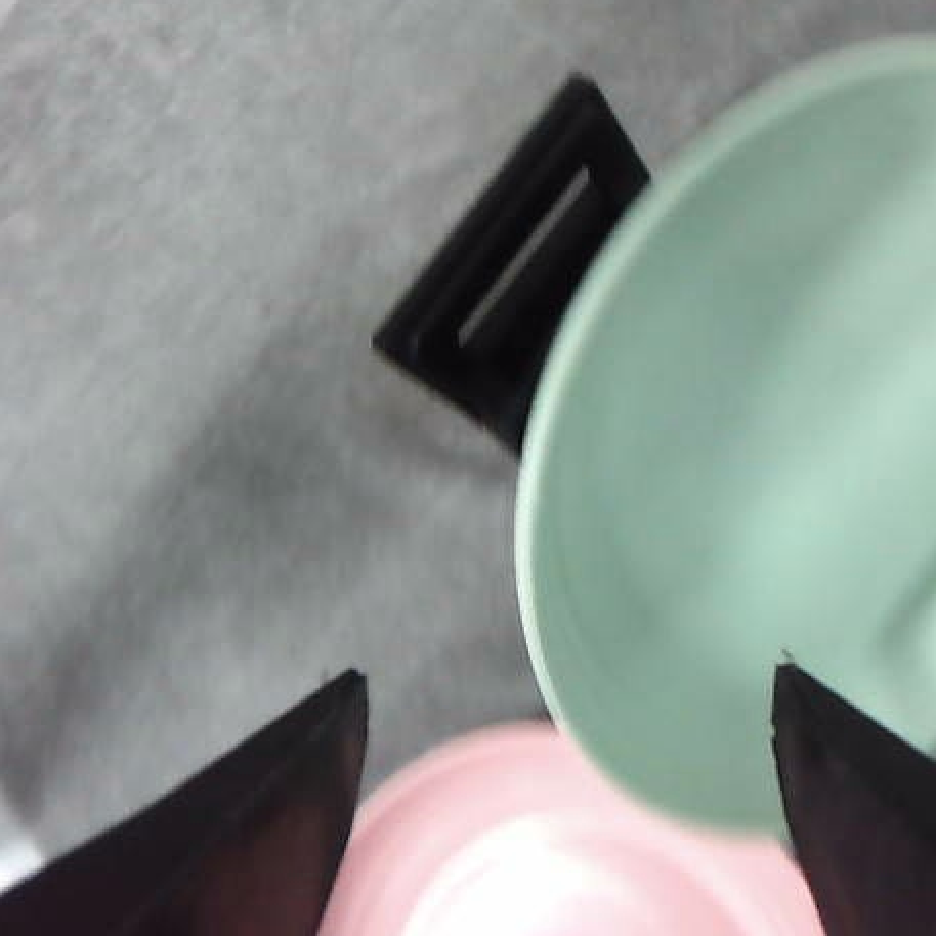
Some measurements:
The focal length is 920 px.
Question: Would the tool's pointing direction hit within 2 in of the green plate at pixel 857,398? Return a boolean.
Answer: False

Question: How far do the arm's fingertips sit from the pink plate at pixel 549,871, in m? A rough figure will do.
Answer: Roughly 0.23 m

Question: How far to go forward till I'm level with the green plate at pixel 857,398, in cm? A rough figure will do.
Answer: Roughly 13 cm

